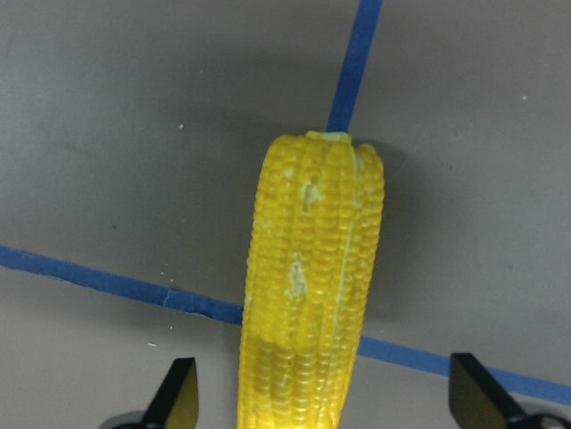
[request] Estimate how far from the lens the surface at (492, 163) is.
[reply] Around 0.189 m
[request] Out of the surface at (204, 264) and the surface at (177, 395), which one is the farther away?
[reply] The surface at (204, 264)
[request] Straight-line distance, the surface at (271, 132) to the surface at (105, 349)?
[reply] Around 0.132 m
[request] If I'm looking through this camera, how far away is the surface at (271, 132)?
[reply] Around 0.188 m
